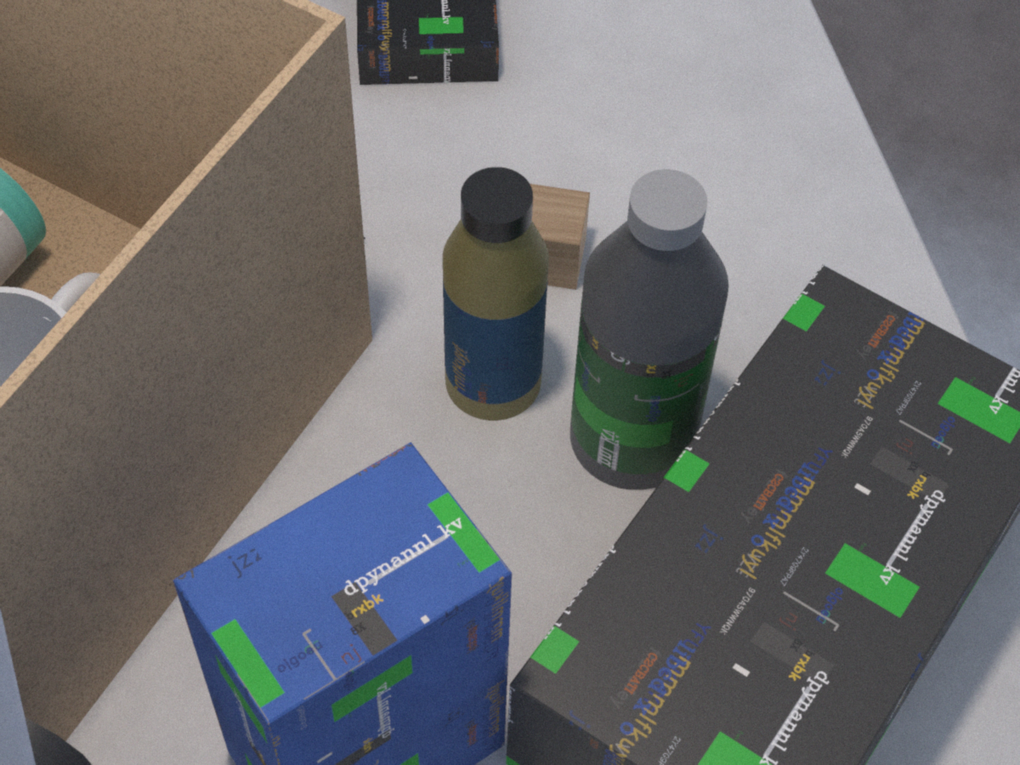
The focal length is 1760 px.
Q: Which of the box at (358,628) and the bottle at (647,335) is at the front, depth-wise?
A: Of the box at (358,628) and the bottle at (647,335), nearest the camera position is the box.
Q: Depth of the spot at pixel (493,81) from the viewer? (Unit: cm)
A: The depth at the spot at pixel (493,81) is 94.6 cm.
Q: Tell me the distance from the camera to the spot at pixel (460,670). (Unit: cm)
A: From where the picture was taken, the spot at pixel (460,670) is about 64.7 cm away.
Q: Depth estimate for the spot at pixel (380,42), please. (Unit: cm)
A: The distance between the camera and the spot at pixel (380,42) comes out to 92.3 cm.
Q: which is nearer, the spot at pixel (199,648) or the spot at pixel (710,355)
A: Between the spot at pixel (199,648) and the spot at pixel (710,355), the one closer to the camera is the spot at pixel (199,648).
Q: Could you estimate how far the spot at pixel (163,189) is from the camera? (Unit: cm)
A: The distance between the camera and the spot at pixel (163,189) comes out to 84.1 cm.
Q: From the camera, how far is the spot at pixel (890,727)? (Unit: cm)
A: The spot at pixel (890,727) lies at roughly 75.3 cm from the camera.
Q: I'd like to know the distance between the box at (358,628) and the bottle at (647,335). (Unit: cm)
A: The 3D distance between the box at (358,628) and the bottle at (647,335) comes to 18.6 cm.
